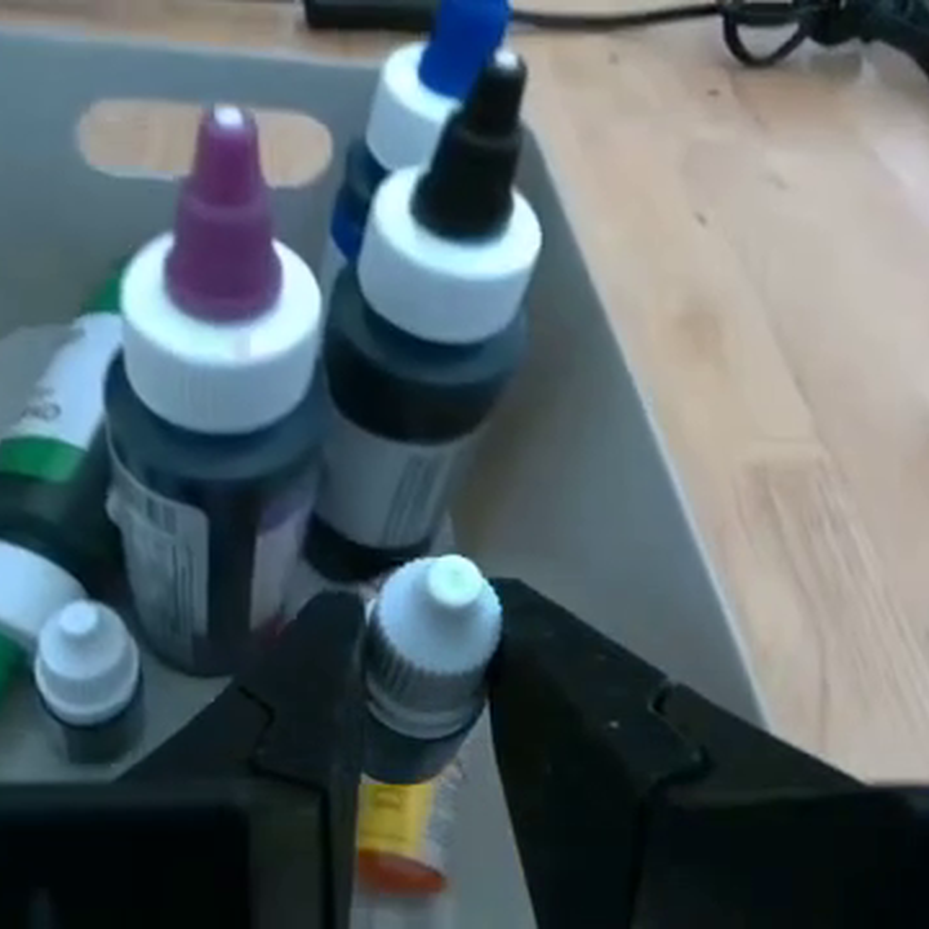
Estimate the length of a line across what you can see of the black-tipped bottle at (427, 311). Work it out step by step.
True size ~ 3.2 cm
Opposite edges: (334, 296), (522, 328)
Size in the image = sqrt((522 - 334)**2 + (328 - 296)**2) = 191 px
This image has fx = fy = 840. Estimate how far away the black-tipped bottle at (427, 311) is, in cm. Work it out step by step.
Distance from the camera = focal length * true size / size in the image = 840 * 3.2 / 191 = 14.1 cm
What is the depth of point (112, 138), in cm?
28.5
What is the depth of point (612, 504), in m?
0.145
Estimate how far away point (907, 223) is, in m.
0.337
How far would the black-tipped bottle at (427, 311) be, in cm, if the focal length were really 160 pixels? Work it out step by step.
Distance from the camera = focal length * true size / size in the image = 160 * 3.2 / 191 = 2.7 cm
